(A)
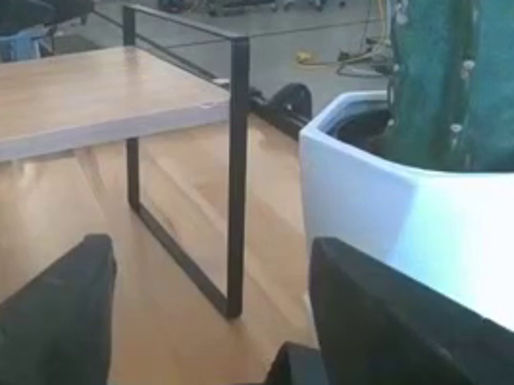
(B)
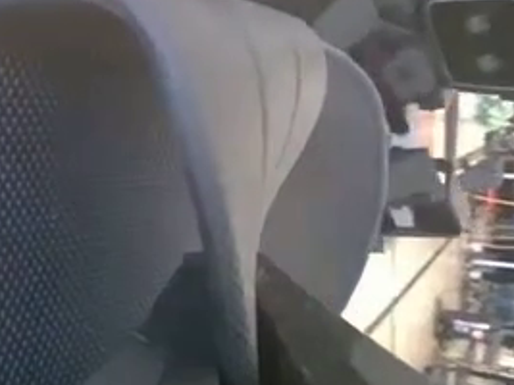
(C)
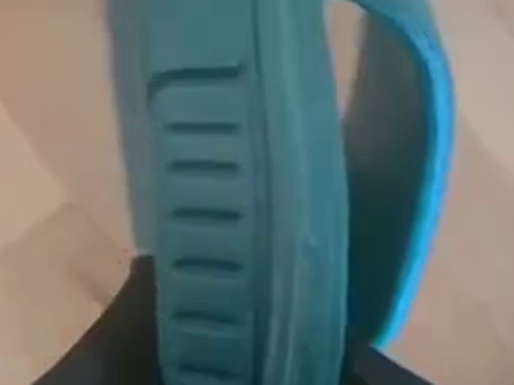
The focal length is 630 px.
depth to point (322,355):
6.8cm
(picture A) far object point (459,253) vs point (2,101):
Point (2,101)
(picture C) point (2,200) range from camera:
24.8cm
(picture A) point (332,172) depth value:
31.3cm
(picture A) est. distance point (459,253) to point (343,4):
439.7cm
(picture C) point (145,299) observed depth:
8.1cm
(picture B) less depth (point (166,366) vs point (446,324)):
Point (166,366)
